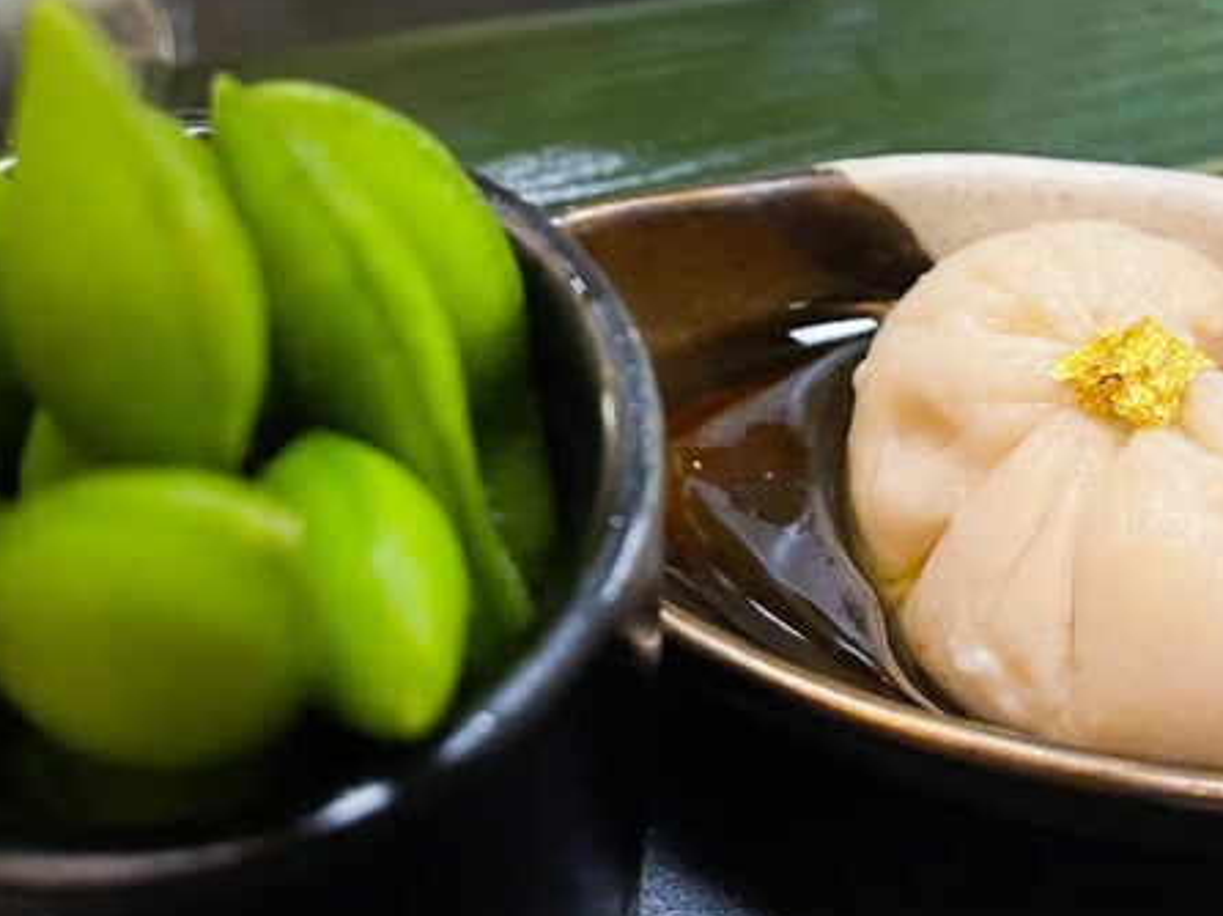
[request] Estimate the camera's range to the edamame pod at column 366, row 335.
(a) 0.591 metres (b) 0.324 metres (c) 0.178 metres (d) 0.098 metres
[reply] c
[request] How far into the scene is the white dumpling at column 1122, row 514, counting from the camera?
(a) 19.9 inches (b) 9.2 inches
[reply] b
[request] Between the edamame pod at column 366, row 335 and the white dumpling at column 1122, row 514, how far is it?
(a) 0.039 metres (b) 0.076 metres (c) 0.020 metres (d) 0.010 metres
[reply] b
